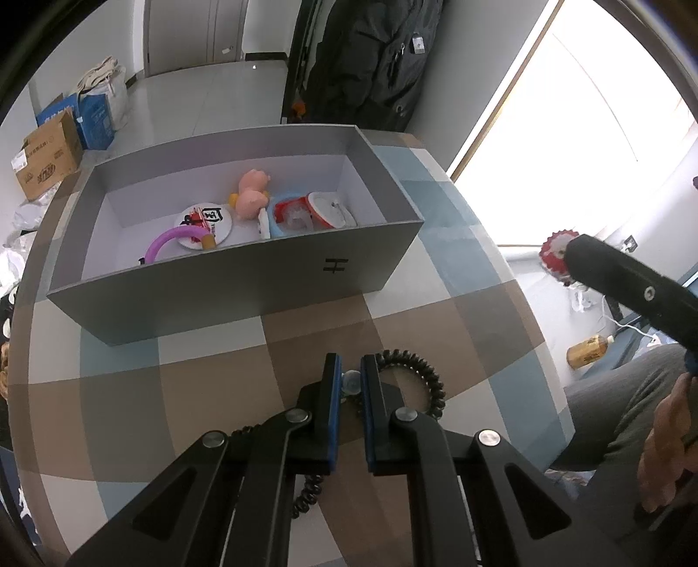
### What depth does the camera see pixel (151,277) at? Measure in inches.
3.3 inches.

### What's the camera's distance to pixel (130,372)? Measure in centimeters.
10.9 centimeters.

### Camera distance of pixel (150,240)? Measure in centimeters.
14.7 centimeters.

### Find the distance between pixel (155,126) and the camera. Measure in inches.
32.9 inches.

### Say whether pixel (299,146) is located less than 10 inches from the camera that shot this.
Yes.

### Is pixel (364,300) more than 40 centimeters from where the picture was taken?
No.

